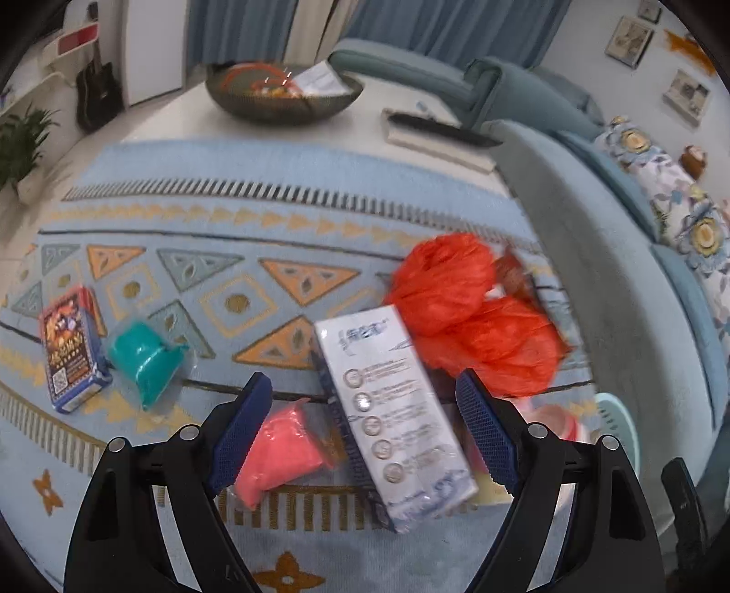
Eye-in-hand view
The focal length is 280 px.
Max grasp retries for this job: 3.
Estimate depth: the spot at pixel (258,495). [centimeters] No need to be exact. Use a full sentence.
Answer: As far as I can tell, the spot at pixel (258,495) is 12 cm from the camera.
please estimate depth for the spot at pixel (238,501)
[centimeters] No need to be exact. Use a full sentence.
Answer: As far as I can tell, the spot at pixel (238,501) is 13 cm from the camera.
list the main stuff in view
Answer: white box, small card box, teal and pink wrapped items, red plastic bag, bowl, sofa, gripper fingers
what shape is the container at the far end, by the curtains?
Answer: round, wide bowl
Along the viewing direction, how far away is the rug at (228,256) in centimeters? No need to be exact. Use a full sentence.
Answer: The rug at (228,256) lies at roughly 22 cm from the camera.
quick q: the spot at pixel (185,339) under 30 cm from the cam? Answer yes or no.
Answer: Yes.
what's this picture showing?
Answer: A gripper hovers over a patterned blue cloth scattered with small packaged items and a red plastic bag, in a living room with a sofa behind.
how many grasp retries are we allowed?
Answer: We're allowed at most 3 grasp retries.
